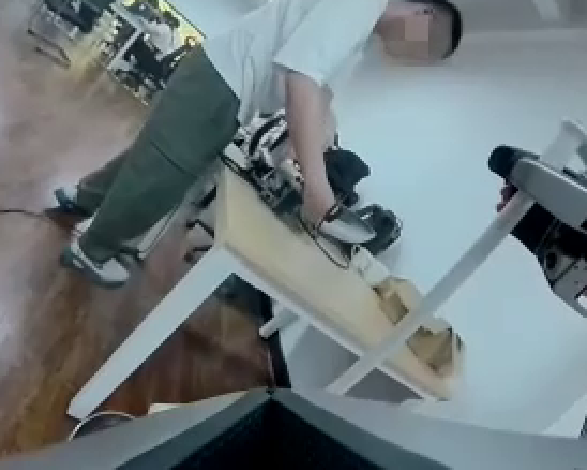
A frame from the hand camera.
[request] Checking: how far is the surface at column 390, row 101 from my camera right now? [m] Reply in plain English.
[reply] The surface at column 390, row 101 has a depth from the camera of 2.74 m.
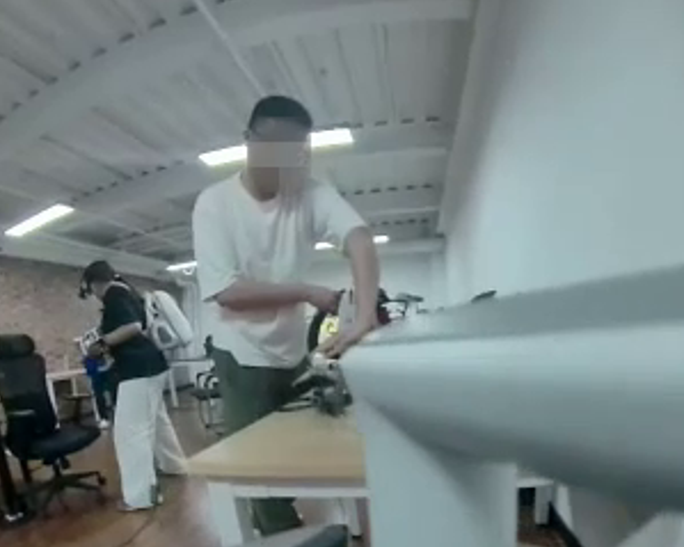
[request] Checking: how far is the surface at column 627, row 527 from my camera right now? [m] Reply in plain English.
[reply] The surface at column 627, row 527 has a depth from the camera of 0.58 m.
